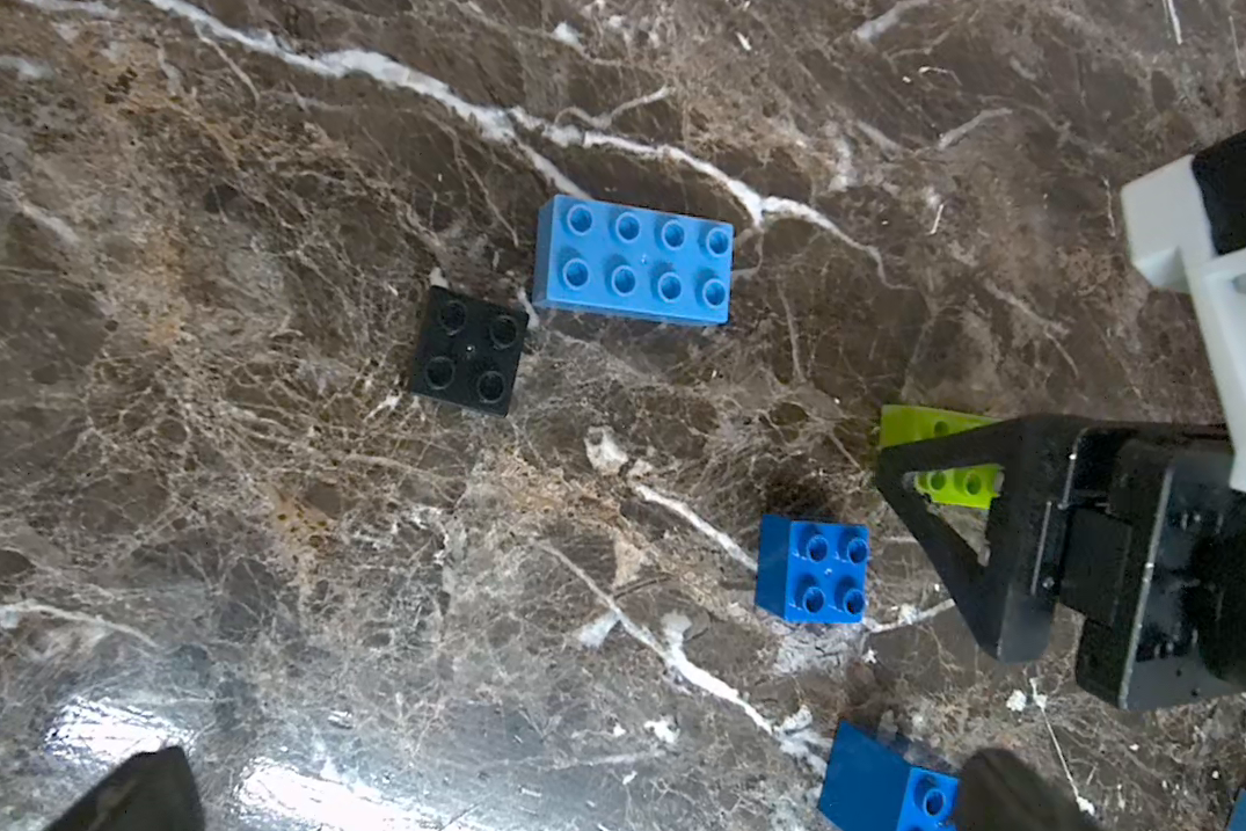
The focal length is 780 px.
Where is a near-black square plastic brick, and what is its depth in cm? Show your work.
Position in the image: (467, 349)
Endpoints: (455, 405), (480, 299)
Span in the image = sqrt((480 - 455)**2 + (405 - 299)**2) = 109 px
Physical span ~ 3.1 cm
Distance = focal length * physical span / span in the image = 780 * 3.1 / 109 = 22.2 cm
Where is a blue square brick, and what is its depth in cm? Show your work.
Position in the image: (813, 568)
Endpoints: (756, 568), (867, 573)
Span in the image = sqrt((867 - 756)**2 + (573 - 568)**2) = 111 px
Physical span ~ 3.8 cm
Distance = focal length * physical span / span in the image = 780 * 3.8 / 111 = 26.7 cm
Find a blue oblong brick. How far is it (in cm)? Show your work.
Position in the image: (634, 259)
Endpoints: (537, 250), (732, 273)
Span in the image = sqrt((732 - 537)**2 + (273 - 250)**2) = 196 px
Physical span ~ 6.7 cm
Distance = focal length * physical span / span in the image = 780 * 6.7 / 196 = 26.7 cm
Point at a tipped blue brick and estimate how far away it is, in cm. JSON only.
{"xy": [891, 800], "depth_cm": 25.7}
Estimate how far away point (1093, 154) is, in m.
0.34
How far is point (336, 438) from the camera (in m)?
0.24
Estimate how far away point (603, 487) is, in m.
0.27
